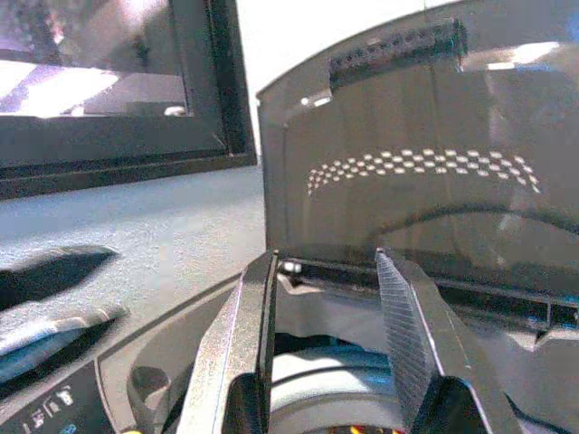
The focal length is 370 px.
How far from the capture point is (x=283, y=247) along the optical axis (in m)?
0.550

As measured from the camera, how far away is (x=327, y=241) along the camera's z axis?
49.7 centimetres

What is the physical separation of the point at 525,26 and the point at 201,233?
21.23 inches

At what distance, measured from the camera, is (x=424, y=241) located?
405 millimetres

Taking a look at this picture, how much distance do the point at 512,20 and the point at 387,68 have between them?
119mm

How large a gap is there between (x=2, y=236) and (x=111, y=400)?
0.255 meters

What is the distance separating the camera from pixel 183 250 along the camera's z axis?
63.1 centimetres

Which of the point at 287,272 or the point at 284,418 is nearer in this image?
the point at 284,418

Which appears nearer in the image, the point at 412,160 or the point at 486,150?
the point at 486,150

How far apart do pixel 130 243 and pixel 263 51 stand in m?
0.434

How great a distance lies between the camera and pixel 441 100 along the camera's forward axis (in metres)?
0.365

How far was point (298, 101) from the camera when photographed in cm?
49.6

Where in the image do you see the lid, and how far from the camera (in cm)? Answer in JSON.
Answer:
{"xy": [425, 181], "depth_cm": 39.2}

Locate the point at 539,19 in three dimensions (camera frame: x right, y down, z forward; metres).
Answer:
(0.206, -0.159, 0.305)

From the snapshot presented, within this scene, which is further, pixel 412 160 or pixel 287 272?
pixel 287 272

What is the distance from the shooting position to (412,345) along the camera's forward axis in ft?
0.258

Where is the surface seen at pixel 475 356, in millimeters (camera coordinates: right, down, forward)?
(35, 27, 69)

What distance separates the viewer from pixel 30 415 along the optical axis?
0.283 meters
